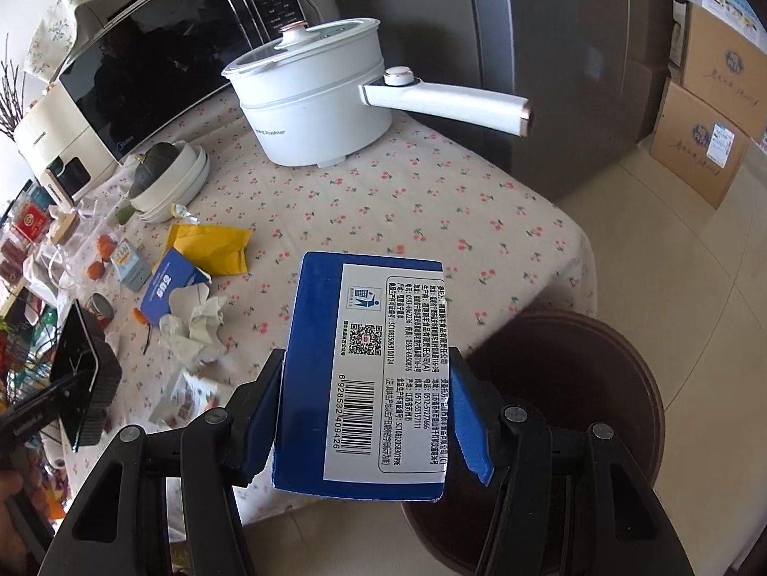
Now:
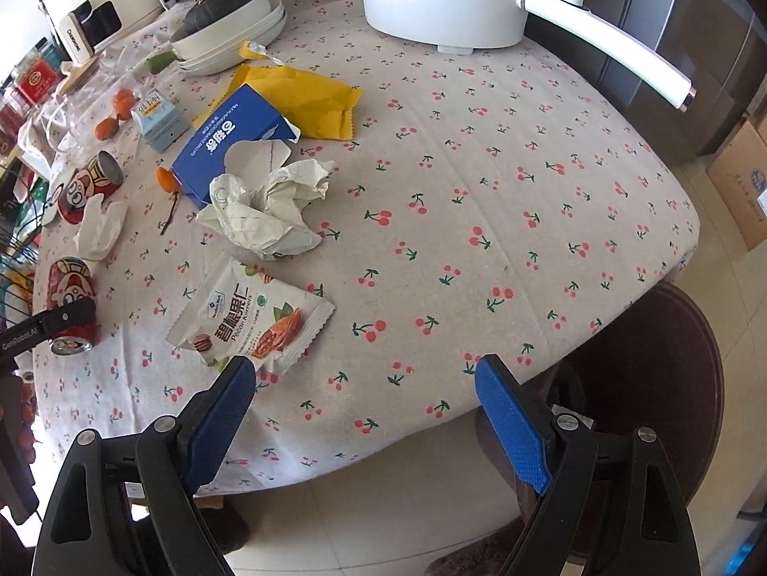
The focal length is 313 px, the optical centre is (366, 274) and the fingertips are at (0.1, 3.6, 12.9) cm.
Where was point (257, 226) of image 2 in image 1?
[184, 348]
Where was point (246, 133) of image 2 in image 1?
[178, 282]
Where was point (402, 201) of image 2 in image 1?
[275, 313]
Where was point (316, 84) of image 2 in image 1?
[219, 234]
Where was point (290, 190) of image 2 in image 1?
[202, 321]
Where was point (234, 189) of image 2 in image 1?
[173, 324]
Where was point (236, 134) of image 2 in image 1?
[173, 284]
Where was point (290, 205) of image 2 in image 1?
[203, 331]
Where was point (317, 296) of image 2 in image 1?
[227, 385]
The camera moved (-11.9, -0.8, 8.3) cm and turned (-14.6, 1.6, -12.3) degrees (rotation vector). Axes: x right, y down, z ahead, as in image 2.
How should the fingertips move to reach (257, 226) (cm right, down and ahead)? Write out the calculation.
Same point in image 1: (184, 348)
Lens distortion: too large to triangulate
Estimated depth: about 17.1 cm
Right of the camera: about -6.3 cm
Down from the camera: about -2.8 cm
Offset = (right, down, depth) - fingertips = (-6.3, -2.8, 17.1) - (0.1, 3.6, 12.9) = (-6.4, -6.4, 4.2) cm
Would closing now pinch that exact spot? no
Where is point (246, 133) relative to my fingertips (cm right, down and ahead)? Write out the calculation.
Same point in image 1: (178, 282)
Lens distortion: too large to triangulate
Estimated depth: about 20.3 cm
Right of the camera: about -8.9 cm
Down from the camera: about -10.5 cm
Offset = (right, down, depth) - fingertips = (-8.9, -10.5, 20.3) - (0.1, 3.6, 12.9) = (-9.0, -14.1, 7.4) cm
Would closing now pinch that exact spot? no
